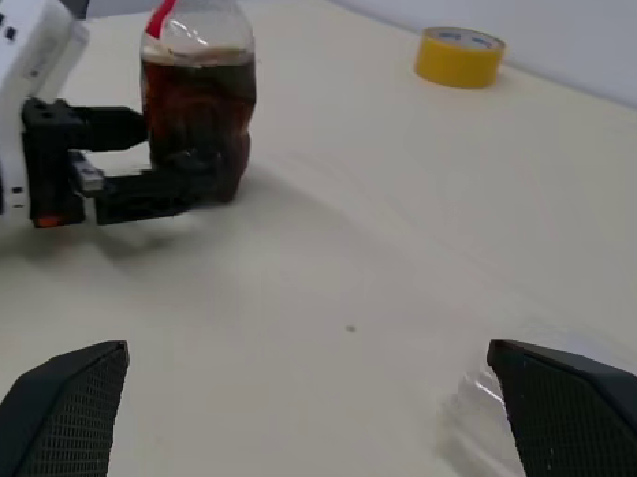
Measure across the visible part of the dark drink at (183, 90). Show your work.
Actual size: about 6.8 cm
Endpoints: (141, 90), (256, 90)
Size in the image = 256 - 141 = 115 px
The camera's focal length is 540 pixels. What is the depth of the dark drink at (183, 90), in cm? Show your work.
Distance from the camera = focal length * actual size / size in the image = 540 * 6.8 / 115 = 31.9 cm
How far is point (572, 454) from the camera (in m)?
0.078
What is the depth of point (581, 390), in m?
0.077
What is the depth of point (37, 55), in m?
0.237
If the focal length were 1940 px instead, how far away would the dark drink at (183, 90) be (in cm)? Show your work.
Distance from the camera = focal length * actual size / size in the image = 1940 * 6.8 / 115 = 114.7 cm
